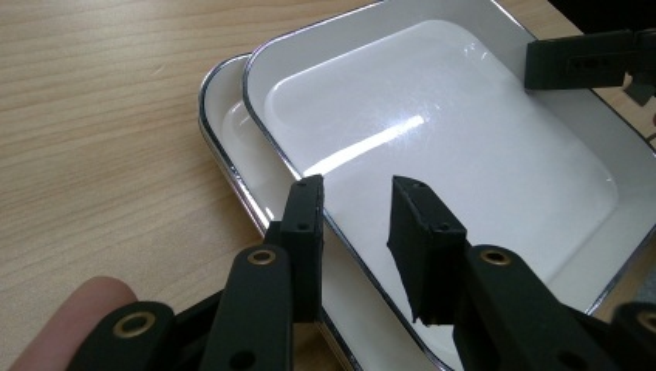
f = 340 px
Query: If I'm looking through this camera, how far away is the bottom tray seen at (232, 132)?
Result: Around 145 mm.
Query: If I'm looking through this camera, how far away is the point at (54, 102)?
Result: Around 129 mm.
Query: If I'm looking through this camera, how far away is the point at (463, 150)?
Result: Around 171 mm.
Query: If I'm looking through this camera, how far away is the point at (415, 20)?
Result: Around 193 mm.
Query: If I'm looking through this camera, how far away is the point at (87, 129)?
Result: Around 128 mm.
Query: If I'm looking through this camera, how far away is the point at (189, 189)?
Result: Around 130 mm.
